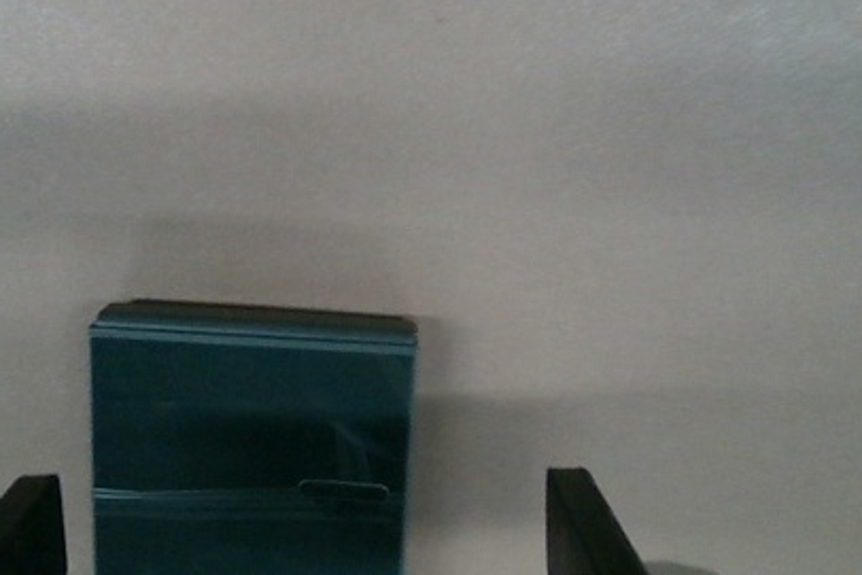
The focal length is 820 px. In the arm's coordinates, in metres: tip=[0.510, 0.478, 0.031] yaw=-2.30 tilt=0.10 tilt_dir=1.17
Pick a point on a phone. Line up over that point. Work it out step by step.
Phone: at (251, 491)
Going straight down, the gripper lands at: (314, 456)
Error right in the image ≈ -0.013 m
Error up in the image ≈ -0.008 m
Image right, in the arm's axes = (cos(yaw), sin(yaw)) = (cos(-2.30), sin(-2.30)) = (-0.666, -0.746)
Image up, in the arm's axes = (-sin(yaw), cos(yaw)) = (0.746, -0.666)
Move = error right · image right + error up · image up = -0.013 · (-0.666, -0.746) + (-0.008) · (0.746, -0.666) = (0.003, 0.015) m
Target = tip + move = (0.510, 0.478) + (0.003, 0.015) = (0.513, 0.493) m
Distance to move = √(0.003² + 0.015²) = 0.015 m
Lined up before the move (within 0.02 m)? 0.015 < 0.02, so yes
